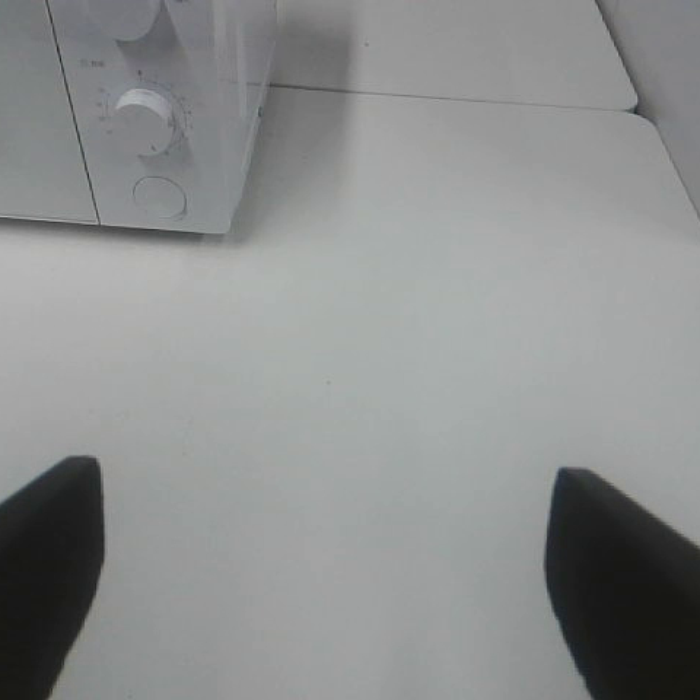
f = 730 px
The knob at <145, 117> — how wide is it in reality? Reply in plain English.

Around 3.5 centimetres, I'd say.

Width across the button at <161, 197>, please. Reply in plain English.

I'd estimate 3.5 centimetres.

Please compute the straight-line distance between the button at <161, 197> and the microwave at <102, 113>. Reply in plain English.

About 6.7 centimetres, straight-line.

